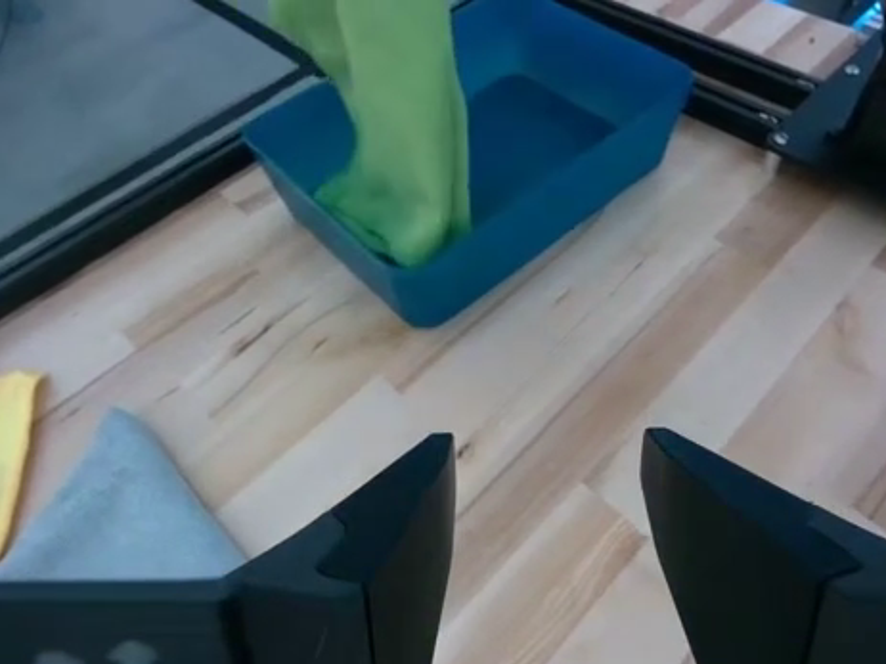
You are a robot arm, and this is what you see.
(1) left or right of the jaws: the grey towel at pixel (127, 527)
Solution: Left
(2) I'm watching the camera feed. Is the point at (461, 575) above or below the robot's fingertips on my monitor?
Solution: Below
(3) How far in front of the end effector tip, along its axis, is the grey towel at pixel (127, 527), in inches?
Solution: 6.4 inches
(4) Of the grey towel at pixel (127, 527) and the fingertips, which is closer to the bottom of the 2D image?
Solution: The grey towel at pixel (127, 527)
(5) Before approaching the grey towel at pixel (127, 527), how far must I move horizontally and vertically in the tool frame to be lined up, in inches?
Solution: Left: 7.6 inches / down: 5.2 inches
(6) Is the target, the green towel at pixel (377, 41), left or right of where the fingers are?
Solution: Left
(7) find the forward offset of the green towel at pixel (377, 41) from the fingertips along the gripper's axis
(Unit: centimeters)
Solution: 25.4 centimeters
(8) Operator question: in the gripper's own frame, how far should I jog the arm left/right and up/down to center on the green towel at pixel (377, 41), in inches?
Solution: Left: 2.7 inches / up: 3.8 inches
